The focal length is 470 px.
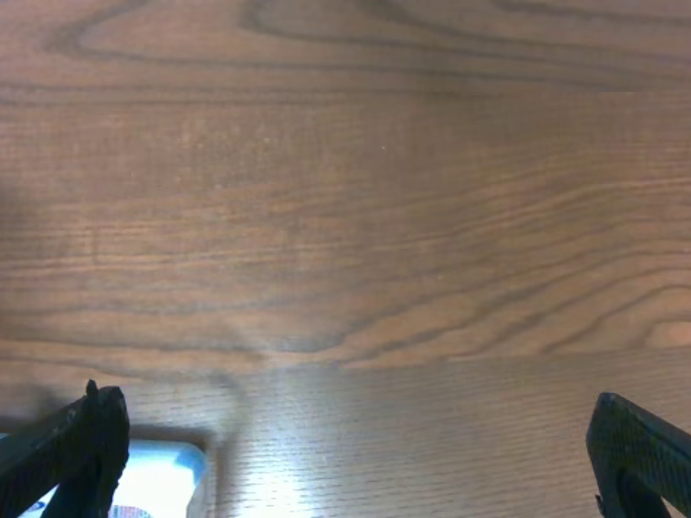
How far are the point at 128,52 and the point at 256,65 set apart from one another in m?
0.093

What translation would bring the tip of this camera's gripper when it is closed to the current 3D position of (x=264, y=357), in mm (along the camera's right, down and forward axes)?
(-59, 35, 235)

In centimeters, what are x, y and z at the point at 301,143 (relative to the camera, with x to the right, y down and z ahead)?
(-3.1, -8.4, 33.8)

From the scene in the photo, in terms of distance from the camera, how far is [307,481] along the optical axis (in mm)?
326

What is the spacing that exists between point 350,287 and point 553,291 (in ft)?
0.484

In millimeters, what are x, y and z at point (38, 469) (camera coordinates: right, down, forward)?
(-46, 32, 71)

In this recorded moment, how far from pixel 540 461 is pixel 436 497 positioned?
7.9 cm

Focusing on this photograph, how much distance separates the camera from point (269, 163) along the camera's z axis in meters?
0.337

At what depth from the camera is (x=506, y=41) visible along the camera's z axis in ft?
1.127

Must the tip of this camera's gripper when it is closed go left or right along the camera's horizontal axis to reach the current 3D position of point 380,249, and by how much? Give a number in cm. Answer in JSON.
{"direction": "right", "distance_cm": 2.3}

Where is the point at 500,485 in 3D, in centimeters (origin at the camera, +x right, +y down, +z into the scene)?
(11.0, 16.1, 32.8)

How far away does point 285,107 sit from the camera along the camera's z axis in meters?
0.339

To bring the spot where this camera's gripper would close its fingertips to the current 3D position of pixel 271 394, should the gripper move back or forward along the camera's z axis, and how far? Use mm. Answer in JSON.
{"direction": "forward", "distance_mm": 234}

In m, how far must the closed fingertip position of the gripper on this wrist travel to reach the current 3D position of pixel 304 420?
0.248

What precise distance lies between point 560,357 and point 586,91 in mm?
199

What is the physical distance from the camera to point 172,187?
335 millimetres

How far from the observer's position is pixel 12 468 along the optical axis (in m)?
0.066

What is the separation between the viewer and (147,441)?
32.6 centimetres

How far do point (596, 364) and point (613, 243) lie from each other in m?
0.089

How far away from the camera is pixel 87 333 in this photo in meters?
0.329

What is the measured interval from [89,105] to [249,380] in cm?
22.7

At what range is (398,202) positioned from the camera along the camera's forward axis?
0.337 metres
